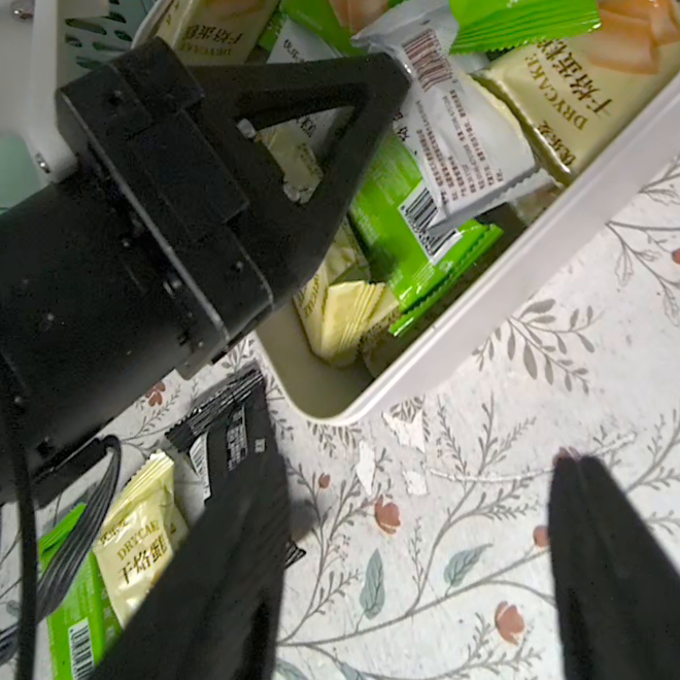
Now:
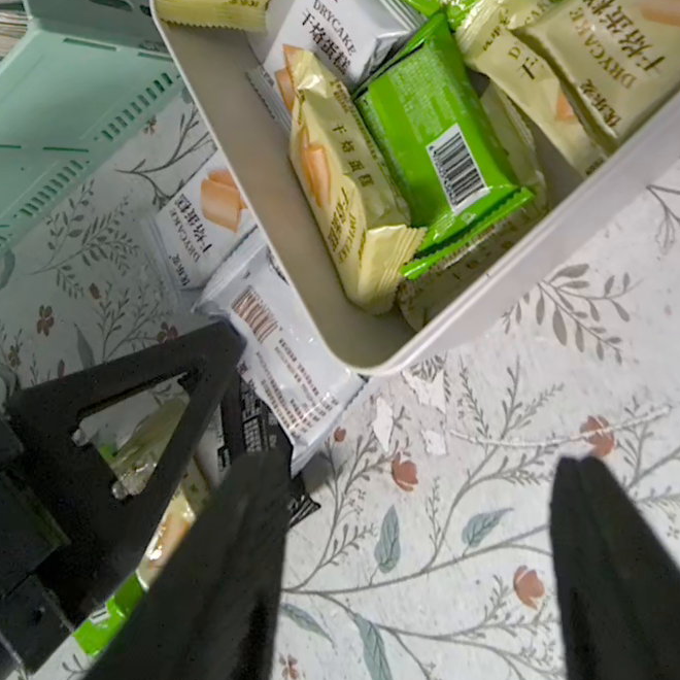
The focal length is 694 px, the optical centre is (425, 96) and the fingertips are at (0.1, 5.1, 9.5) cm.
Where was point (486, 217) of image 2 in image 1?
[462, 262]
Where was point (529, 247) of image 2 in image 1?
[492, 280]
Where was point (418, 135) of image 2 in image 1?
[387, 196]
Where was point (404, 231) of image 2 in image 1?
[363, 287]
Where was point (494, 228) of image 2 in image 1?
[464, 268]
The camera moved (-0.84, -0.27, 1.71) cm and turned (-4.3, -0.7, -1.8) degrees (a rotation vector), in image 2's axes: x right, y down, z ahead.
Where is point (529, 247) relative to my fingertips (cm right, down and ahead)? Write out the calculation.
Match in image 1: (492, 280)
Lens distortion: small
Without the rotation = (492, 280) rotated by (4.3, 0.7, 1.8) degrees = (494, 228)
Shift in x = 494 - 529 = -35 px
Pixels from centre = 494 - 425 = 69 px
Depth = (focal length * move right - pixels from centre * move ahead) / shift = (694 * (-0.84) - 69 * 1.71) / (-35) = (-582.96 - 117.99) / (-35) = -700.95 / (-35) = 20.0 cm
Right of the camera: about 3.0 cm
Down from the camera: about 4.1 cm
Offset = (right, down, depth) - fingertips = (3.0, 4.1, 20.0) - (0.1, 5.1, 9.5) = (2.9, -1.0, 10.5) cm
Would the fingertips close on that exact spot? no
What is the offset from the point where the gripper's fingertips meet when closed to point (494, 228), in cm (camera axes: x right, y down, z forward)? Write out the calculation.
Match in image 1: (464, 268)
Lens distortion: small
Without the rotation = (464, 268) rotated by (4.3, 0.7, 1.8) degrees = (467, 215)
Shift in x = 467 - 494 = -27 px
Pixels from centre = 467 - 425 = 42 px
Depth = (focal length * move right - pixels from centre * move ahead) / shift = (694 * (-0.84) - 42 * 1.71) / (-27) = (-582.96 - 71.82) / (-27) = -654.78 / (-27) = 24.3 cm
Right of the camera: about 2.4 cm
Down from the camera: about 4.3 cm
Offset = (right, down, depth) - fingertips = (2.4, 4.3, 24.3) - (0.1, 5.1, 9.5) = (2.3, -0.8, 14.8) cm
Would the fingertips close on that exact spot? no
